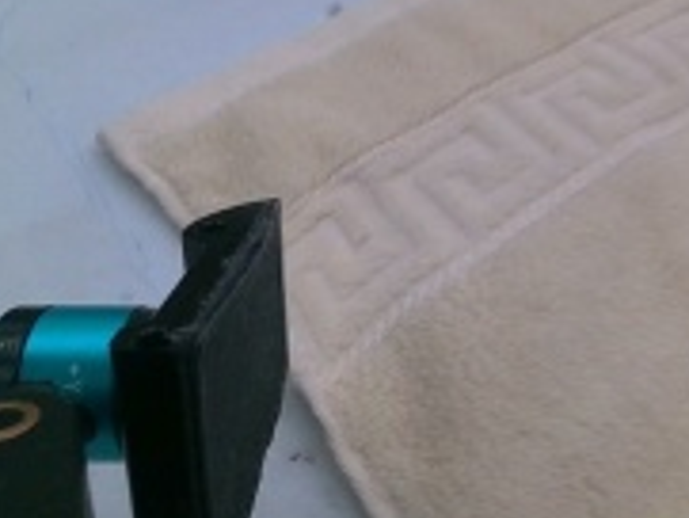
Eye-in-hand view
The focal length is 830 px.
Query: What's the camera's distance to point (28, 337) (mm)? Just the number.
Result: 83
Query: How distant is point (295, 310) from point (28, 337) (mm)? Just the number.
Result: 112
Query: Estimate depth: point (295, 310). Give it in mm. Just the number.
Result: 193
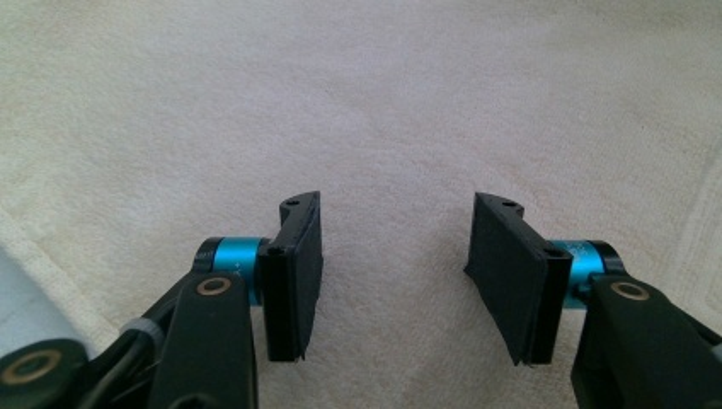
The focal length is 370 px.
Query: What's the camera's distance to point (120, 41) (mm)? Just the number.
Result: 170
Query: How distant is point (307, 230) from point (394, 247) (mm)? Just the number.
Result: 51
Query: Estimate depth: point (62, 247). Give it in mm. Just the number.
Result: 120
